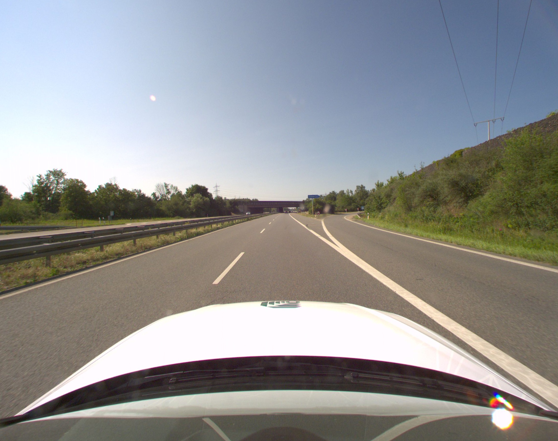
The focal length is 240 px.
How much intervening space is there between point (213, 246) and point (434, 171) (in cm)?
2428

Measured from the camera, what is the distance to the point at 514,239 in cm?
1071

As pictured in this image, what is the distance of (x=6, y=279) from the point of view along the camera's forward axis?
5.68 metres

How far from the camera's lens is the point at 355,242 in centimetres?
1136

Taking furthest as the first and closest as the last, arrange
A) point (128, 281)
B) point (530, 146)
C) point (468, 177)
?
point (468, 177)
point (530, 146)
point (128, 281)

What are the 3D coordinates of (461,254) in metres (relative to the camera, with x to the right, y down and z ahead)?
(6.12, 1.11, 8.17)

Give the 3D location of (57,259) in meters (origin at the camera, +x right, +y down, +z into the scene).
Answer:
(-6.67, 1.16, 7.21)

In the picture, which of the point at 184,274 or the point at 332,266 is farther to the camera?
the point at 332,266

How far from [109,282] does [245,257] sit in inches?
146

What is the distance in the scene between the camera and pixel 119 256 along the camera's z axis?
8.48 meters

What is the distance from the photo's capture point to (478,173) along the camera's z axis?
1693 cm

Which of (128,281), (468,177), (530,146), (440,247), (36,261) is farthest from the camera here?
(468,177)

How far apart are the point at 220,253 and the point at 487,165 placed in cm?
2003

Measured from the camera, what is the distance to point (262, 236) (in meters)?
14.7

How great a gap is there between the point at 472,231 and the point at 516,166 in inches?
175

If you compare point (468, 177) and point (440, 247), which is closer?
point (440, 247)

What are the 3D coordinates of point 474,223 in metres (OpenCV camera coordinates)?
(11.55, 0.14, 14.35)

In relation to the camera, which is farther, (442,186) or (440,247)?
(442,186)

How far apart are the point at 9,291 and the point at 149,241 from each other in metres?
6.78

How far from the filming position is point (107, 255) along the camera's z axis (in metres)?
8.50

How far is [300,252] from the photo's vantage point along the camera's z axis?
29.0ft

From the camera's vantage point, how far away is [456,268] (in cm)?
621

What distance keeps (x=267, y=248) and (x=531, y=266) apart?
787 centimetres
